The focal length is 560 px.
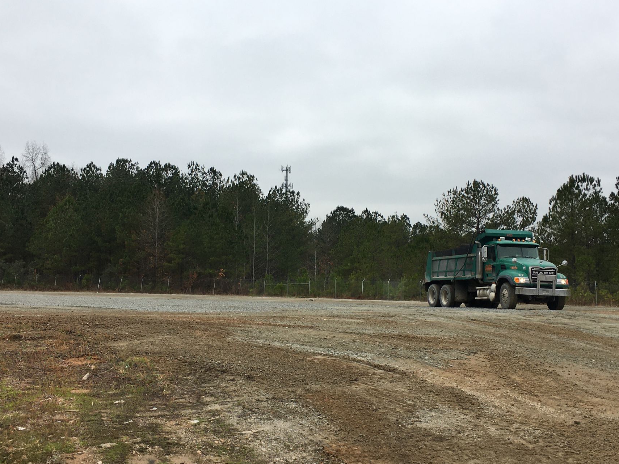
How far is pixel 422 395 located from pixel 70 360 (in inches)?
209

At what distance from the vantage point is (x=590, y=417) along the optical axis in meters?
5.67

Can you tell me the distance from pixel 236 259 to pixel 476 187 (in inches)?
1026

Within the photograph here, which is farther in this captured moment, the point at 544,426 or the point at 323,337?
the point at 323,337

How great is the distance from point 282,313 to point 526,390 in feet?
38.2

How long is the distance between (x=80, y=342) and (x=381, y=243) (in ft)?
142

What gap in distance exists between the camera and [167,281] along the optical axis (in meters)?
55.0

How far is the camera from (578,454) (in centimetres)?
457

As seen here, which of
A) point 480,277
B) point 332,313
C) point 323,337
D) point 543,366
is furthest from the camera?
point 480,277

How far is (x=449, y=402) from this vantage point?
611 cm

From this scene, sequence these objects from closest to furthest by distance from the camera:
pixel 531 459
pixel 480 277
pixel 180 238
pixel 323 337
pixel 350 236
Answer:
pixel 531 459 → pixel 323 337 → pixel 480 277 → pixel 180 238 → pixel 350 236

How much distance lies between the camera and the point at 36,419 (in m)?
5.22

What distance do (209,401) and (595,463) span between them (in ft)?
12.2

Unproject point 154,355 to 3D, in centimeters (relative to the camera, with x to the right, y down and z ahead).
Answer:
(-242, 194, 883)

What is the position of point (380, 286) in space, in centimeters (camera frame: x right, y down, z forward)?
(558, 429, 4409)

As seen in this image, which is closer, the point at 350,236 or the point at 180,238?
the point at 180,238

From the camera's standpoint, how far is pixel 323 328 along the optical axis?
1293cm

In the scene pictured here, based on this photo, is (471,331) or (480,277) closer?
(471,331)

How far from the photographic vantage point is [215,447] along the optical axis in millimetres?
4519

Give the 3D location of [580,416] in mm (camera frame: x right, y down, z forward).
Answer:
(2802, 1909, 5732)

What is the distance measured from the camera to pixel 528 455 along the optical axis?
4.52 m

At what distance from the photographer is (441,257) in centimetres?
2694

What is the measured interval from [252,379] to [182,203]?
54.8 meters
